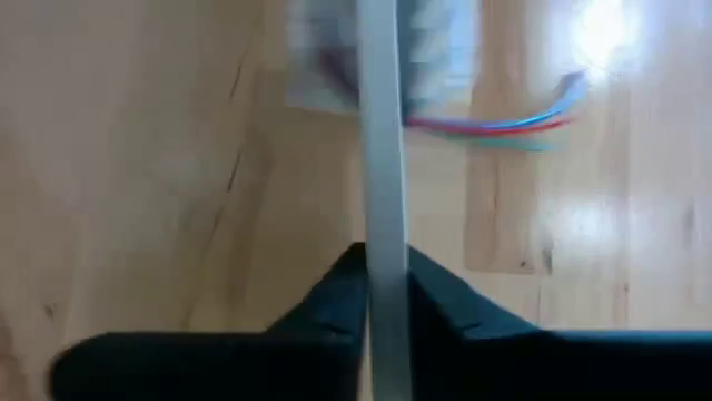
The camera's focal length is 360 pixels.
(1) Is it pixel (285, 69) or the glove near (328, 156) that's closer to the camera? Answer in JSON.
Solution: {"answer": null}
